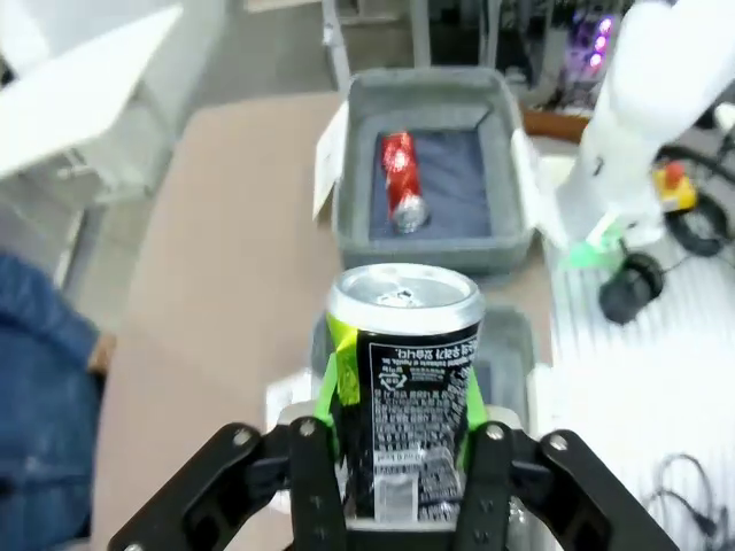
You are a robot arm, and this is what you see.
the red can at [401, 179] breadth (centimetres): 4.5
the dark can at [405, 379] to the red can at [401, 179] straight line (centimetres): 44.3
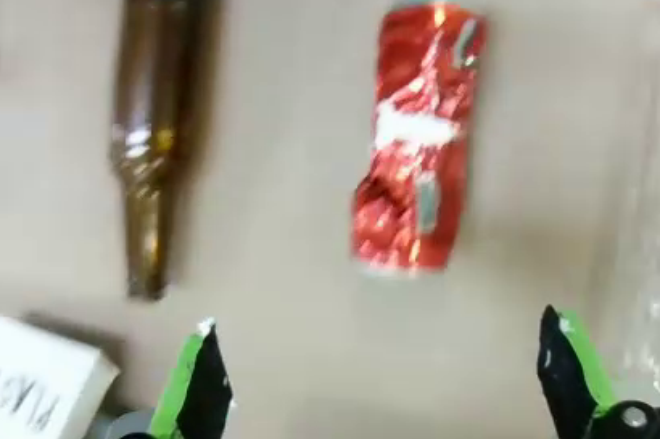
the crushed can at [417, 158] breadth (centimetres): 4.6
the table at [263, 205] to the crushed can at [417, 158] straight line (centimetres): 11.6
